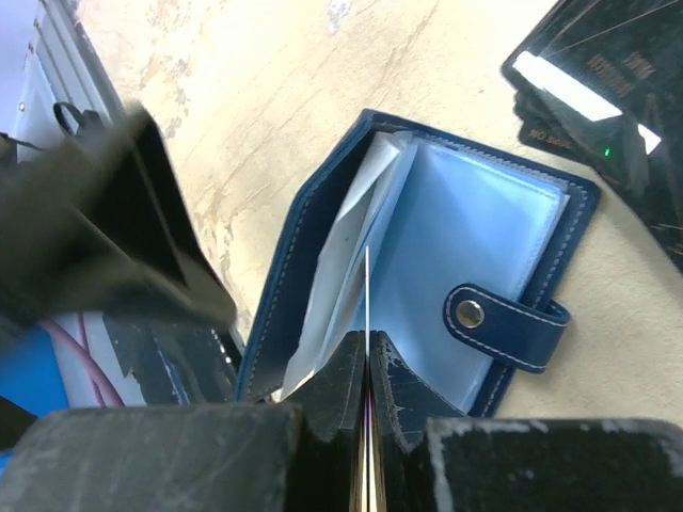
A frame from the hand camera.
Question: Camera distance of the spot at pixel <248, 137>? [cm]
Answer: Close to 29 centimeters.

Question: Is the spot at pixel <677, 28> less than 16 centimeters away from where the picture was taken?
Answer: Yes

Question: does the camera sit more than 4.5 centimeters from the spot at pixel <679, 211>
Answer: Yes

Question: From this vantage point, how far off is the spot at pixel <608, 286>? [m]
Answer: The depth is 0.15 meters.

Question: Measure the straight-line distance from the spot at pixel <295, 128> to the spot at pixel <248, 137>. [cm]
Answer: Best guess: 4 centimeters.

